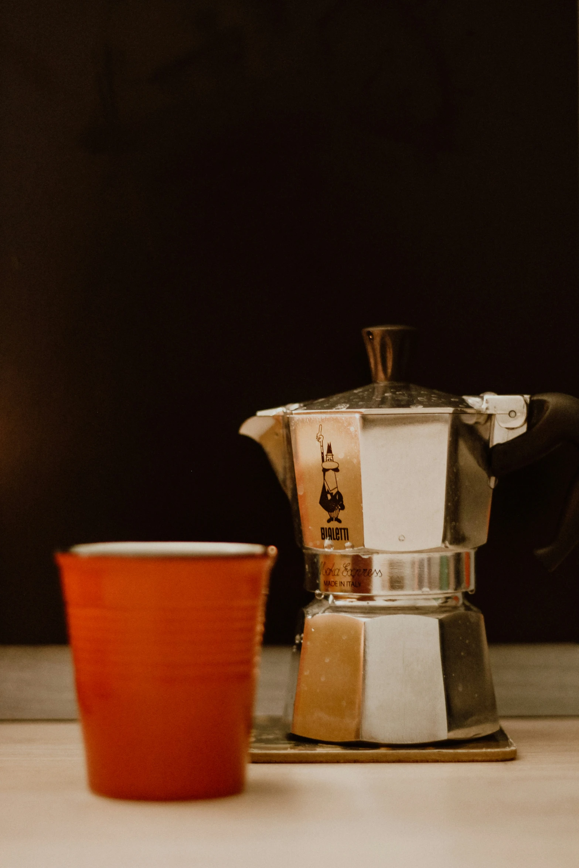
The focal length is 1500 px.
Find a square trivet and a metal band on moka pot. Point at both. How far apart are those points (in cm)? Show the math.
Square trivet: at (317, 752), depth ≈ 49.6 cm
Metal band on moka pot: at (389, 573), depth ≈ 50.7 cm
Gap in the image plane ≈ 6.3 cm
Depth gap = 50.7 − 49.6 = 1.1 cm
Total distance = √(gap in the image plane² + depth gap²) = √(6.3² + 1.1²) = 6.4 cm
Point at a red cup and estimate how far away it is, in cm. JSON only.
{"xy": [166, 662], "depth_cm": 42.4}
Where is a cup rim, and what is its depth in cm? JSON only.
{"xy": [168, 550], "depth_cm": 44.9}
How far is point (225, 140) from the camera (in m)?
0.60
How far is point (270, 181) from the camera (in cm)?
59.6
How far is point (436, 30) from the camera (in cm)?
59.7
